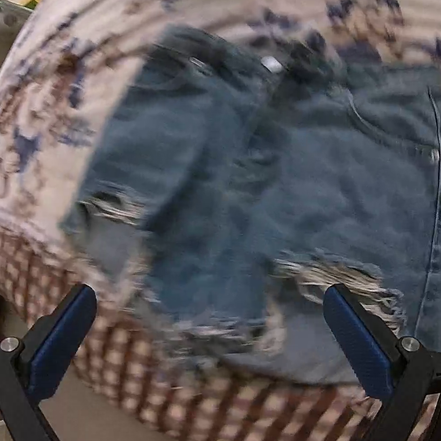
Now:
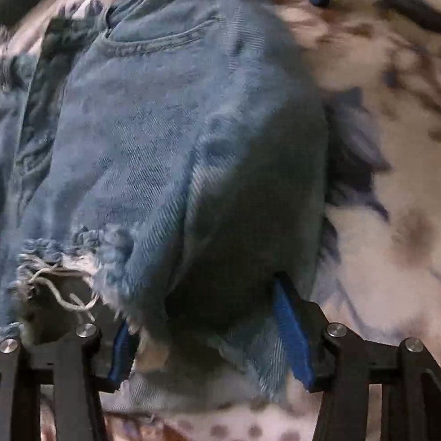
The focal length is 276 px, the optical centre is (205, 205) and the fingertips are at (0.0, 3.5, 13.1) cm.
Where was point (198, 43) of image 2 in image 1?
[420, 163]
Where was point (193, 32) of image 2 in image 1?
[417, 150]
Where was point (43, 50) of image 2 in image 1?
[281, 68]
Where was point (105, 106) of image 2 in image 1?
[350, 167]
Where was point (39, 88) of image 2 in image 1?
[270, 101]
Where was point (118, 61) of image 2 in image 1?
[363, 137]
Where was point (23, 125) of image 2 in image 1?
[251, 126]
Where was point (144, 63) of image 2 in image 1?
[381, 151]
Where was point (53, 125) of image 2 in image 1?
[279, 145]
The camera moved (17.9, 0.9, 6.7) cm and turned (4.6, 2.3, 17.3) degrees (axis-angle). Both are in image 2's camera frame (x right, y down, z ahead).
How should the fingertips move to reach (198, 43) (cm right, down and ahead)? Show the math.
In image 1: (420, 163)
Lens distortion: too large to triangulate
Depth ≈ 13.6 cm
Right of the camera ≈ -0.4 cm
Down from the camera ≈ -9.1 cm
Offset = (right, down, depth) - fingertips = (-0.4, -9.1, 13.6) - (0.0, 3.5, 13.1) = (-0.4, -12.6, 0.5) cm
Is that point where the fingertips would close? no
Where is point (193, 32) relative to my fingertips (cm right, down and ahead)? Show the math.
In image 1: (417, 150)
Lens distortion: too large to triangulate
Depth ≈ 14.0 cm
Right of the camera ≈ -0.7 cm
Down from the camera ≈ -10.2 cm
Offset = (right, down, depth) - fingertips = (-0.7, -10.2, 14.0) - (0.0, 3.5, 13.1) = (-0.7, -13.7, 0.9) cm
Is that point where the fingertips would close? no
